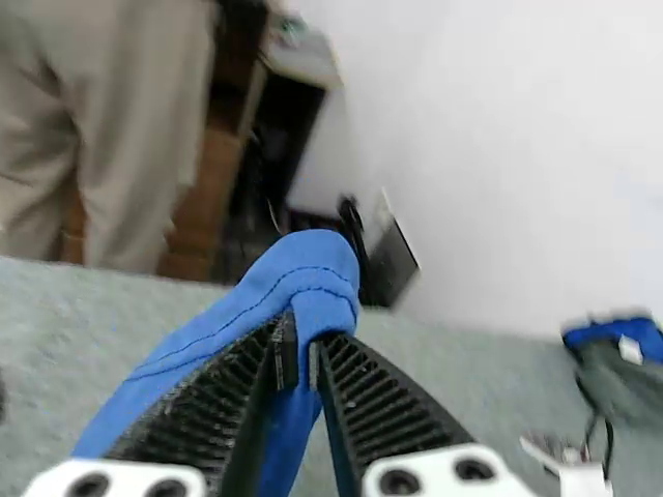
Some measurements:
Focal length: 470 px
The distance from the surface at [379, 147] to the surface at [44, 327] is 104.5 centimetres.
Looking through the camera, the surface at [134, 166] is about 74.8 centimetres away.
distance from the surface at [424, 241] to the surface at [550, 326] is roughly 40.1 centimetres
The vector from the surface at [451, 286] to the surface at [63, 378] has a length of 77.9 centimetres.
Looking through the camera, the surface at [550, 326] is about 78.2 centimetres away.
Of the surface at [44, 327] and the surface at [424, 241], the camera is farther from the surface at [424, 241].
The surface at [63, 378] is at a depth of 46.7 centimetres.
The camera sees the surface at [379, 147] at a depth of 136.6 centimetres.
